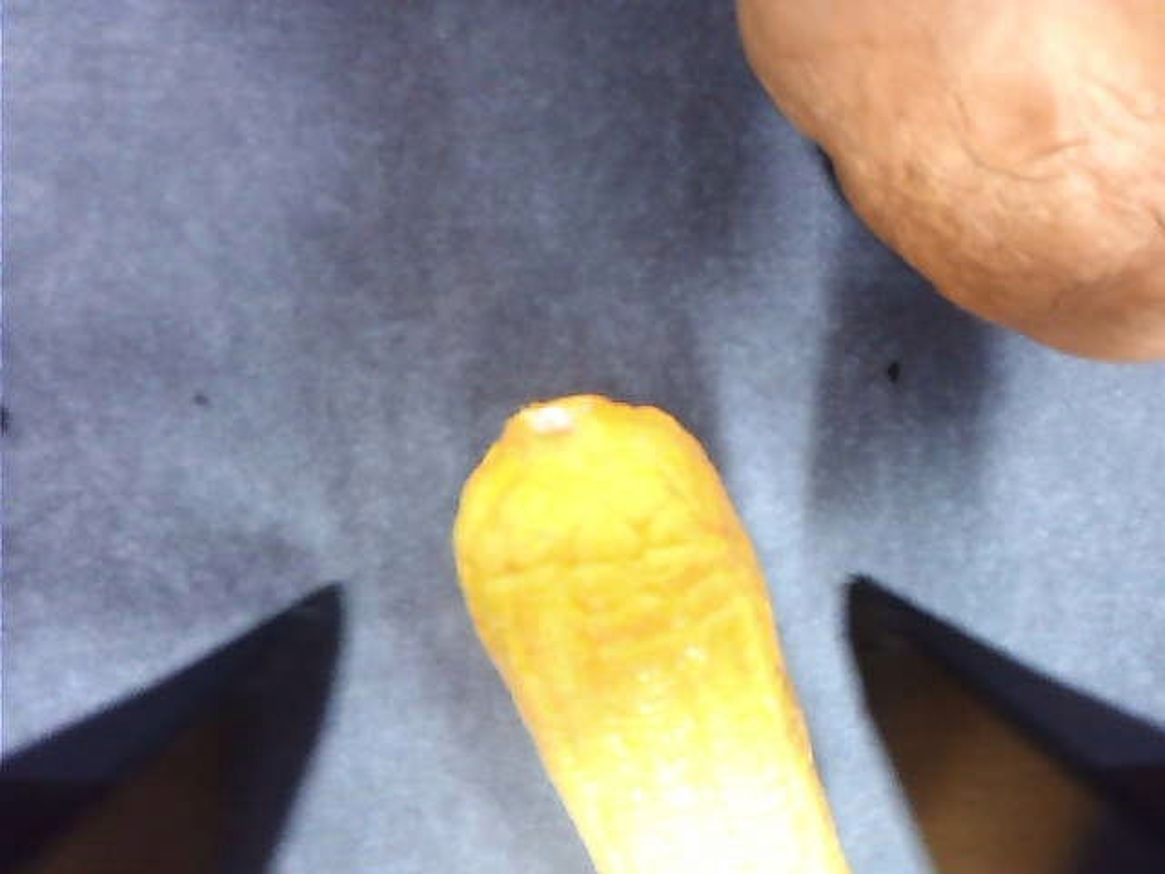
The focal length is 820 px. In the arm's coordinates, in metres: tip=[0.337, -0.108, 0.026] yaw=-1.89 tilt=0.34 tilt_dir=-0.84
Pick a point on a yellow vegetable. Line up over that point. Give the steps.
Yellow vegetable: at (638, 640)
Going straight down, the gripper lands at: (595, 605)
Offset right in the picture ≈ 0.001 m
Offset up in the picture ≈ 0.003 m
Picture right, in the arm's axes = (cos(yaw), sin(yaw)) = (cos(-1.89), sin(-1.89)) = (-0.314, -0.949)
Picture up, in the arm's axes = (-sin(yaw), cos(yaw)) = (0.949, -0.314)
Move = offset right × picture right + offset up × picture up = 0.001 × (-0.314, -0.949) + 0.003 × (0.949, -0.314) = (0.003, -0.002) m
Goal = tip + move = (0.337, -0.108) + (0.003, -0.002) = (0.340, -0.110) m
Distance to move = √(0.003² + (-0.002)²) = 0.004 m
Lined up to begin with (within 0.02 m)? 0.004 < 0.02, so yes
